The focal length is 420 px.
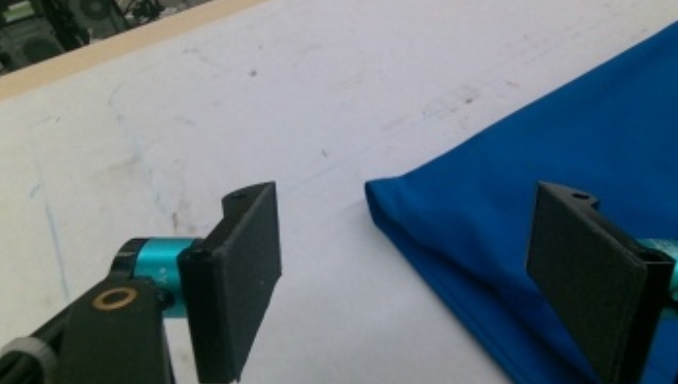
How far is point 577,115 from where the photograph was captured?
228 millimetres

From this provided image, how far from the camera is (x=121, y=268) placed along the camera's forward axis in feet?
0.273

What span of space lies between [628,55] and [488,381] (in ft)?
0.754

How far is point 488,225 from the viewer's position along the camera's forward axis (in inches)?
7.38

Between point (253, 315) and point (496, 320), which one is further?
point (496, 320)

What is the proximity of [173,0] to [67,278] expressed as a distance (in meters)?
1.676

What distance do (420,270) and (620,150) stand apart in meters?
0.128

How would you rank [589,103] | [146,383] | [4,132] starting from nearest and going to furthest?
[146,383]
[589,103]
[4,132]

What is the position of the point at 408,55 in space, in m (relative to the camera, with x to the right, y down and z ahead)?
(0.049, -0.096, 0.295)

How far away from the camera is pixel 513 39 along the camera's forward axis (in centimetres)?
29.3

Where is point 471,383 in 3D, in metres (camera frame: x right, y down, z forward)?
(0.050, 0.072, 0.153)

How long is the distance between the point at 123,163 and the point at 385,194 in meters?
0.161

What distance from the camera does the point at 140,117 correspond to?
28.7cm

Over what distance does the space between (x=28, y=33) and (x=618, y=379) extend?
147.8cm

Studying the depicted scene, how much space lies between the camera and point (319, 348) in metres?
0.170

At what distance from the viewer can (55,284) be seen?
0.208 metres

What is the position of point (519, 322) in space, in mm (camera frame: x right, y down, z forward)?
(72, 52, 161)

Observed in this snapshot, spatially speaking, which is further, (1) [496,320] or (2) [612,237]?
(1) [496,320]

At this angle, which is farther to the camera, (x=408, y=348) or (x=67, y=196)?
(x=67, y=196)

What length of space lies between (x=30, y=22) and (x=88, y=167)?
1.200m

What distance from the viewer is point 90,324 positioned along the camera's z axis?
64 mm

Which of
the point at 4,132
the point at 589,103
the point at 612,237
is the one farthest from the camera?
the point at 4,132

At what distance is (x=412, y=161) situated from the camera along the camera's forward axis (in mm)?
229
